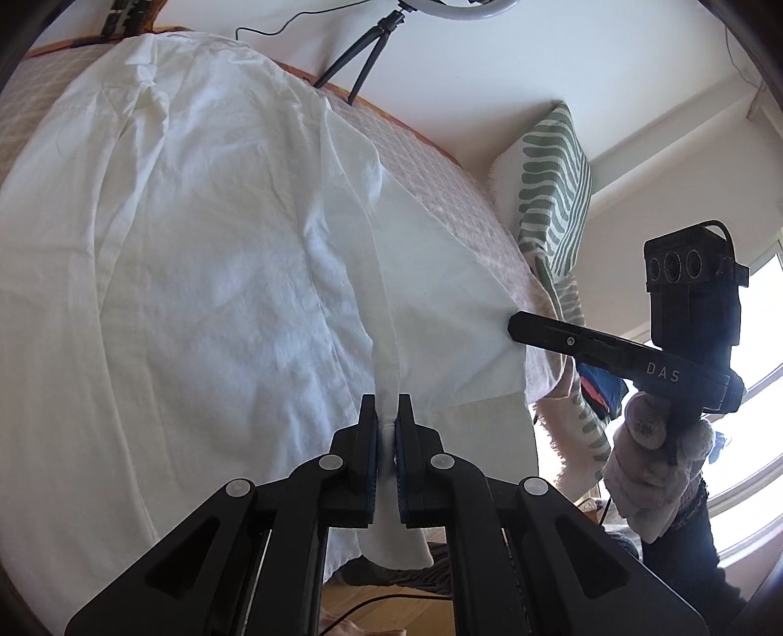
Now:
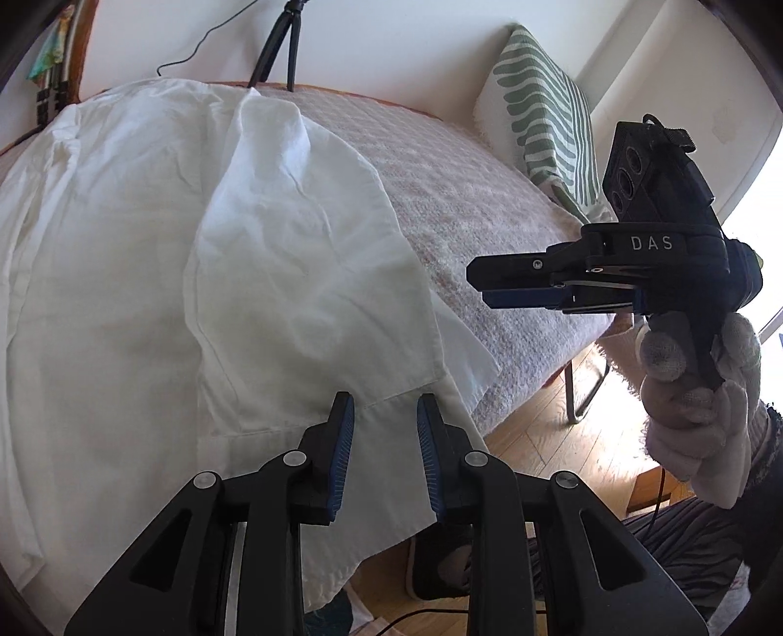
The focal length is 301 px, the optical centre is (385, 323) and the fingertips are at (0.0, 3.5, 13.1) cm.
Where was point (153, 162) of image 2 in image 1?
[244, 159]
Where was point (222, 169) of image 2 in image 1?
[315, 198]
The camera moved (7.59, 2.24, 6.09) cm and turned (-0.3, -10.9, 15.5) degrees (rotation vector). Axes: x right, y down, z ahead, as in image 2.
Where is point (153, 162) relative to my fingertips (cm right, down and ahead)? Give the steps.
In image 1: (244, 159)
Lens distortion: too large to triangulate
Depth by eye ≈ 15.8 cm
Right of the camera ≈ -18.2 cm
Down from the camera ≈ -12.7 cm
Offset = (right, down, depth) − fingertips = (-18.2, -12.7, 15.8) − (0.0, 3.5, 13.1) = (-18.2, -16.2, 2.7) cm
Would the fingertips close on that exact spot? no
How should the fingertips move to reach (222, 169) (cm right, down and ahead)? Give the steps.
In image 1: (315, 198)
Lens distortion: too large to triangulate
Depth by eye ≈ 16.4 cm
Right of the camera ≈ -11.1 cm
Down from the camera ≈ -10.6 cm
Offset = (right, down, depth) − fingertips = (-11.1, -10.6, 16.4) − (0.0, 3.5, 13.1) = (-11.1, -14.1, 3.3) cm
Would the fingertips close on that exact spot? no
